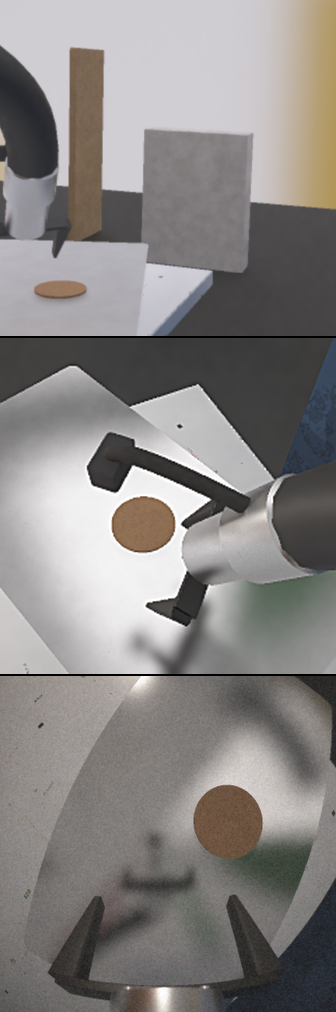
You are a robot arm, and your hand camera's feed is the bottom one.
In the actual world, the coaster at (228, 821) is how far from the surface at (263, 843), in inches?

2.2in.

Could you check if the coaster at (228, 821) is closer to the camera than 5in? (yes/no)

No.

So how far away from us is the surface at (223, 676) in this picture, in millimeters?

220mm.

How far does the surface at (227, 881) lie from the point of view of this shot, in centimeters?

22.6cm.

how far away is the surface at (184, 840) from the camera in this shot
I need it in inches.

8.7in.

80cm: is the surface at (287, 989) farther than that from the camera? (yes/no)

No.

